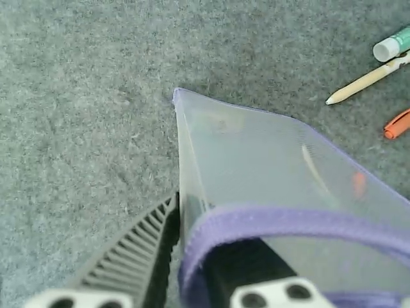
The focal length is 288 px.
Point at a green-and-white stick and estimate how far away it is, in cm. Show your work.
Pixel: (394, 44)
Edge pixels: (389, 36), (399, 55)
Size in pixels = √((399 - 389)² + (55 - 36)²) = 21 px
Actual size ≈ 2.1 cm
Depth = focal length × actual size / size in pixels = 288 × 2.1 / 21 = 28.8 cm
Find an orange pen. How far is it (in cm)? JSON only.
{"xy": [397, 124], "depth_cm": 29.7}
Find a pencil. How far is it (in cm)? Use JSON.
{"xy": [365, 79], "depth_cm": 29.3}
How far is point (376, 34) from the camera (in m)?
0.302
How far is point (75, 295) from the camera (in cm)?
7.3
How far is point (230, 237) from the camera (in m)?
0.095
